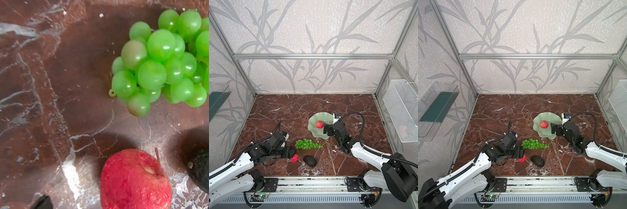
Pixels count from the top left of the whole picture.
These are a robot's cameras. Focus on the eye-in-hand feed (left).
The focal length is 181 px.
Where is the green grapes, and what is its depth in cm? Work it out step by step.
Position in the image: (182, 62)
Endpoints: (164, 10), (199, 106)
Size in pixels = √((199 − 164)² + (106 − 10)²) = 102 px
Physical size ≈ 8.2 cm
Distance from the camera = focal length × physical size / size in pixels = 181 × 8.2 / 102 = 14.6 cm
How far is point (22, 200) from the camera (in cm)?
14.7
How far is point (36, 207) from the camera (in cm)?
8.3
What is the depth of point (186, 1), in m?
0.19
